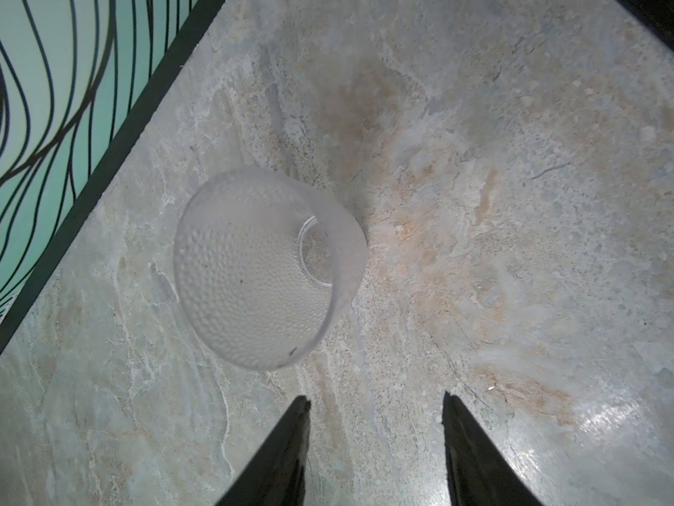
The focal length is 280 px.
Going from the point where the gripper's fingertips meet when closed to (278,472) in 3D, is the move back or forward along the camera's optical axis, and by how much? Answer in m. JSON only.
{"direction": "back", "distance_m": 0.025}

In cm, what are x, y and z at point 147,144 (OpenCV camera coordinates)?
(-14.4, -7.8, 24.0)

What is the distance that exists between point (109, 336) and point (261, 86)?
0.783ft

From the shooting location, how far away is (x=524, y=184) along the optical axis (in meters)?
0.141

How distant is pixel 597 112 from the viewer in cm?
12.5

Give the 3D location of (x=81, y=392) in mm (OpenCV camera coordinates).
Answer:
(-232, 120, 298)

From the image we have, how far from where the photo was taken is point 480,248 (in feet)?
0.500

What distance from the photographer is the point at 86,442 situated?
30.2 cm

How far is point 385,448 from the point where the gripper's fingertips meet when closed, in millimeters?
118

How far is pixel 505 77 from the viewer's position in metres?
0.140

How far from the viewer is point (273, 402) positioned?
0.218 metres

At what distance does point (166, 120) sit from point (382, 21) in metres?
0.171

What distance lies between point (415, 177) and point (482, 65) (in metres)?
0.065

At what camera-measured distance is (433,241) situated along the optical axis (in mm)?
162

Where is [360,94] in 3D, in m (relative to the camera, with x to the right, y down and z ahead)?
(0.015, -0.090, 0.171)

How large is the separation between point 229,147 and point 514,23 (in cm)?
18.8

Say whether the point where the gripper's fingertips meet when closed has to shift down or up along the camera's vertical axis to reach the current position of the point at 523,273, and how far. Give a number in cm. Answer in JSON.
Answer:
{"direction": "up", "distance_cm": 3.9}

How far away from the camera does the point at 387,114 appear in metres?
0.166

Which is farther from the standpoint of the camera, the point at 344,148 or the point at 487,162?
the point at 344,148

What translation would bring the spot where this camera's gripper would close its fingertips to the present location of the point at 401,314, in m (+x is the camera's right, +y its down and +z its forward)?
(0.029, -0.013, 0.080)

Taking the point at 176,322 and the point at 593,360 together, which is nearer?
the point at 593,360

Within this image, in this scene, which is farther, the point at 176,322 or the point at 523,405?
the point at 176,322

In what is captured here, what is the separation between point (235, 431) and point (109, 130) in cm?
25.9

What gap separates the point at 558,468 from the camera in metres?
0.147

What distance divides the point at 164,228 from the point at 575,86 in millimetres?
285
